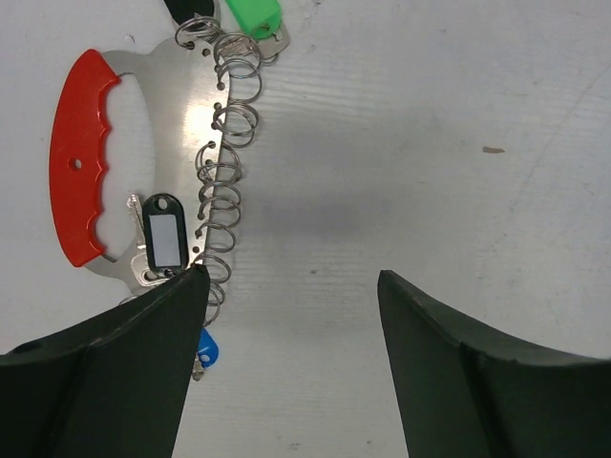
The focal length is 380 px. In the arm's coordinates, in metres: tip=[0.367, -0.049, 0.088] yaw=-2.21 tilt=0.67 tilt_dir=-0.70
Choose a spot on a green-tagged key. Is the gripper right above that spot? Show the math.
Green-tagged key: at (260, 16)
Spot straight below the gripper: (290, 235)
Gap right in the image ≈ -0.015 m
Gap up in the image ≈ 0.114 m
Image right, in the arm's axes = (cos(yaw), sin(yaw)) = (cos(-2.21), sin(-2.21)) = (-0.597, -0.803)
Image up, in the arm's axes = (-sin(yaw), cos(yaw)) = (0.803, -0.597)
Move = gap right × image right + gap up × image up = -0.015 × (-0.597, -0.803) + 0.114 × (0.803, -0.597) = (0.100, -0.056) m
Target = tip + move = (0.367, -0.049) + (0.100, -0.056) = (0.467, -0.105) m
Distance to move = √(0.100² + (-0.056)²) = 0.115 m
Lined up (within 0.02 m)? 0.115 ≥ 0.02, so no
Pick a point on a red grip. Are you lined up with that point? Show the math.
Red grip: at (77, 164)
Spot straight below the gripper: (290, 235)
Gap right in the image ≈ -0.118 m
Gap up in the image ≈ 0.040 m
Image right, in the arm's axes = (cos(yaw), sin(yaw)) = (cos(-2.21), sin(-2.21)) = (-0.597, -0.803)
Image up, in the arm's axes = (-sin(yaw), cos(yaw)) = (0.803, -0.597)
Move = gap right × image right + gap up × image up = -0.118 × (-0.597, -0.803) + 0.040 × (0.803, -0.597) = (0.103, 0.071) m
Target = tip + move = (0.367, -0.049) + (0.103, 0.071) = (0.470, 0.022) m
Distance to move = √(0.103² + 0.071²) = 0.125 m
Lined up (within 0.02 m)? 0.125 ≥ 0.02, so no
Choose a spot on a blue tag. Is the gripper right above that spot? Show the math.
Blue tag: at (206, 348)
Spot straight below the gripper: (290, 235)
Gap right in the image ≈ -0.053 m
Gap up in the image ≈ -0.074 m
Image right, in the arm's axes = (cos(yaw), sin(yaw)) = (cos(-2.21), sin(-2.21)) = (-0.597, -0.803)
Image up, in the arm's axes = (-sin(yaw), cos(yaw)) = (0.803, -0.597)
Move = gap right × image right + gap up × image up = -0.053 × (-0.597, -0.803) + (-0.074) × (0.803, -0.597) = (-0.028, 0.087) m
Target = tip + move = (0.367, -0.049) + (-0.028, 0.087) = (0.339, 0.038) m
Distance to move = √((-0.028)² + 0.087²) = 0.091 m
Lined up (within 0.02 m)? 0.091 ≥ 0.02, so no
